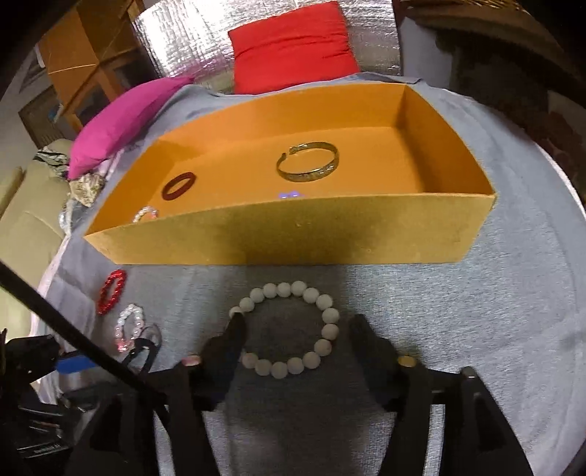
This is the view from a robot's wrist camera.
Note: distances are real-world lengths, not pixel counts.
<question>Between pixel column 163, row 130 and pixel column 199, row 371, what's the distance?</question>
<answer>roughly 59.1 centimetres</answer>
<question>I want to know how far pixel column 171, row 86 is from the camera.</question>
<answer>roughly 43.0 centimetres</answer>
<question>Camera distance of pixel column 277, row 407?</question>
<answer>roughly 10.6 centimetres</answer>
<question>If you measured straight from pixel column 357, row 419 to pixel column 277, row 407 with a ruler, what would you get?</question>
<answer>roughly 4.5 centimetres</answer>
